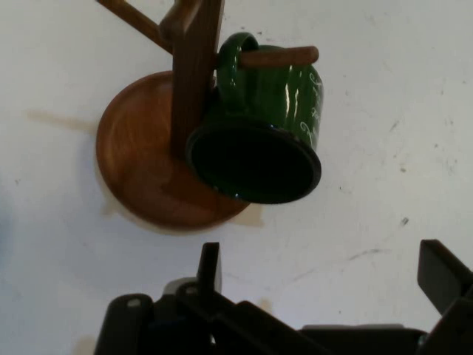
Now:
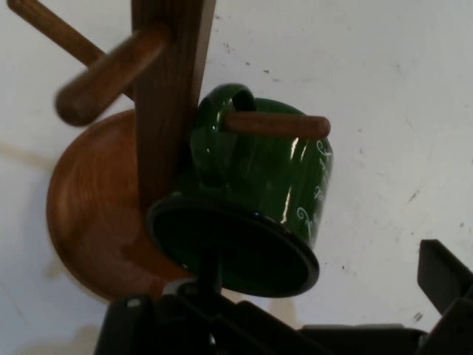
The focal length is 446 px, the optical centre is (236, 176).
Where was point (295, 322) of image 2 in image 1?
[305, 231]
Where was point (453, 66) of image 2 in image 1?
[420, 15]
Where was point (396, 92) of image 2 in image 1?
[373, 42]
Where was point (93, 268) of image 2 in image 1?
[140, 202]
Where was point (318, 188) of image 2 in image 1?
[314, 109]
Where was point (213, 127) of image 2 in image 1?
[233, 66]
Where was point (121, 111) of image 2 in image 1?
[144, 76]
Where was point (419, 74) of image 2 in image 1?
[391, 24]
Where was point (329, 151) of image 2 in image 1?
[320, 81]
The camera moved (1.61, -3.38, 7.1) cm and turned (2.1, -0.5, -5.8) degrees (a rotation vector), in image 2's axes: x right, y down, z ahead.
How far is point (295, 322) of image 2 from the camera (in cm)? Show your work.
In image 1: (305, 231)
Lens distortion: small
With the camera's turn undone = (305, 231) rotated by (-2.1, 0.5, 5.8) degrees = (303, 255)
Parallax in y = 255 − 322 = -67 px
Pixels from centre = 255 − 176 = 79 px
Depth = (focal length × move down − pixels from centre × move ahead) / parallax = (446 × (-3.38) − 79 × 7.1) / (-67) = (-1507.48 − 560.9) / (-67) = -2068.38 / (-67) = 30.9 cm
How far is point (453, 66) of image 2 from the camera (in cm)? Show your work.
In image 1: (420, 15)
Lens distortion: small
With the camera's turn undone = (420, 15) rotated by (-2.1, 0.5, 5.8) degrees = (437, 52)
Parallax in x = 437 − 453 = -16 px
Pixels from centre = 437 − 236 = 201 px
Depth = (focal length × move right − pixels from centre × move ahead) / parallax = (446 × 1.61 − 201 × 7.1) / (-16) = (718.06 − 1427.1) / (-16) = -709.04 / (-16) = 44.3 cm
